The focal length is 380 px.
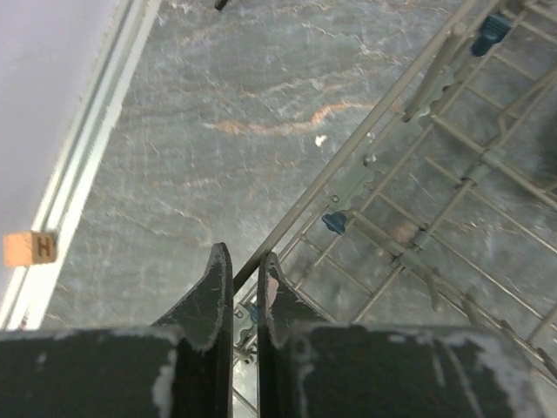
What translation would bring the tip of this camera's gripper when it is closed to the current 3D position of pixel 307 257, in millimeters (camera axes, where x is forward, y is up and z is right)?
(154, -19, 35)

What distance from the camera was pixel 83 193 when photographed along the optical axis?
33.3 cm

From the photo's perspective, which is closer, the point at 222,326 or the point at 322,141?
the point at 222,326

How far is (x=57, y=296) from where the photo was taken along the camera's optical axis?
12.72 inches

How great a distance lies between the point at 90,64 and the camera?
357mm

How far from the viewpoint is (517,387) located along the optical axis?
34mm

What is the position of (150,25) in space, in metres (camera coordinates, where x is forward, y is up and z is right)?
(0.344, 0.172, -0.120)

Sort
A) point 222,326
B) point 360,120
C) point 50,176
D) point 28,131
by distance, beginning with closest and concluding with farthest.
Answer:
point 222,326 → point 360,120 → point 28,131 → point 50,176

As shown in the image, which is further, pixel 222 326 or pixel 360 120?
pixel 360 120

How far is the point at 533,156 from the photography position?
0.29m

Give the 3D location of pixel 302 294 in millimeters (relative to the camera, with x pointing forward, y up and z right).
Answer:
(297, -67, 18)

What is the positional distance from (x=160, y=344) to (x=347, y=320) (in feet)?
0.91

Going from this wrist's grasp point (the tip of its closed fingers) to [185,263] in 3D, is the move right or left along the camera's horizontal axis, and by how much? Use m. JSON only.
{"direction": "left", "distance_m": 0.066}

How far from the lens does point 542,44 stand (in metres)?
0.30

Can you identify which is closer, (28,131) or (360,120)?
(360,120)

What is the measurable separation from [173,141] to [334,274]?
17.8 cm

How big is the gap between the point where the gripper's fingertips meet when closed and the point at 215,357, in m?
0.11

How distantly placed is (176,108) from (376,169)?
0.591 feet

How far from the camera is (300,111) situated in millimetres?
317

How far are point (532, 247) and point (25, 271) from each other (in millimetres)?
437

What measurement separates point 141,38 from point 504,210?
341 millimetres

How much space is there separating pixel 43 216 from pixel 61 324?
0.10 metres

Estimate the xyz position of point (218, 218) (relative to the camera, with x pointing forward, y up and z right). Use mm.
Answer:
(314, -8, -51)

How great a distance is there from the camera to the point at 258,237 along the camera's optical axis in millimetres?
308

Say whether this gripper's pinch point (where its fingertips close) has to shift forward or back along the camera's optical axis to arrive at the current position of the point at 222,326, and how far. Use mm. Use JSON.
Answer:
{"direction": "back", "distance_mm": 74}

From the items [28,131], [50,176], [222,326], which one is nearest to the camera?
[222,326]

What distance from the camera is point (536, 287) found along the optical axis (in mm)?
281
